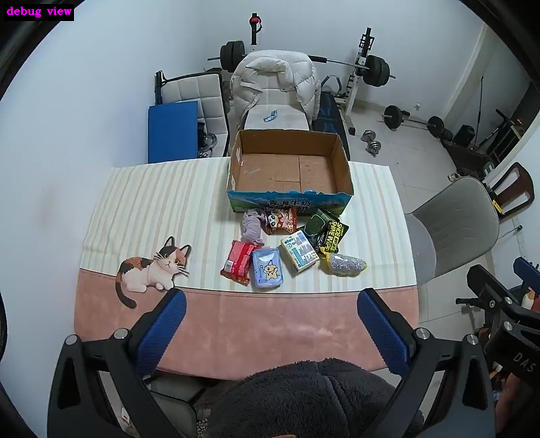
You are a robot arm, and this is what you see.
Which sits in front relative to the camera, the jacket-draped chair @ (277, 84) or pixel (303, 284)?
Pixel (303, 284)

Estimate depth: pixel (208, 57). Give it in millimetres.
1403mm

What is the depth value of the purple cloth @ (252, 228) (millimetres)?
564mm

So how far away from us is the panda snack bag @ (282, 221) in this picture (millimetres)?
573mm

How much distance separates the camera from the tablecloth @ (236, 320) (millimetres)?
494mm

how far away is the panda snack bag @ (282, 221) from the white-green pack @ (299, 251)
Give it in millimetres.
101mm

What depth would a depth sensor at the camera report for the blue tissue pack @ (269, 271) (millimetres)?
521mm

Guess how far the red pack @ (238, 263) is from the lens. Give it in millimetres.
525mm

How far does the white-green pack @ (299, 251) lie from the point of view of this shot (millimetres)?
526mm

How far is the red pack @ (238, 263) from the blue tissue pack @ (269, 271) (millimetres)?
81mm

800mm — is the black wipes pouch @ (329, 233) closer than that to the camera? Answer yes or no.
Yes

